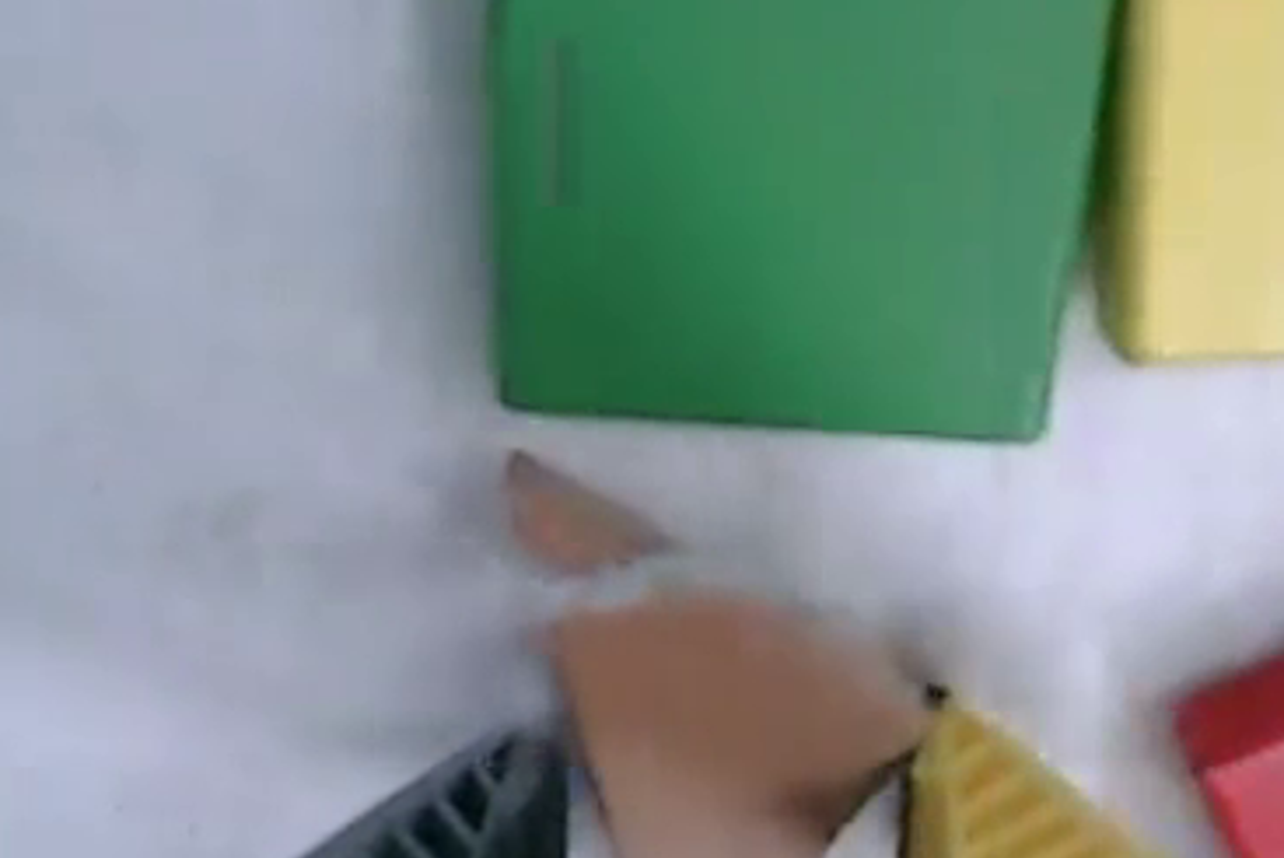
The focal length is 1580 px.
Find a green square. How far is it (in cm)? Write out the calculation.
Location: (799, 57)
Endpoints: (492, 107), (1092, 143)
Size in the image = √((1092 - 492)² + (143 - 107)²) = 601 px
True size ≈ 3.7 cm
Distance = focal length · true size / size in the image = 1580 · 3.7 / 601 = 9.7 cm
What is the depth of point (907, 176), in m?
0.098
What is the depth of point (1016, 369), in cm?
10.3
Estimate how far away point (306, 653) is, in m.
0.121
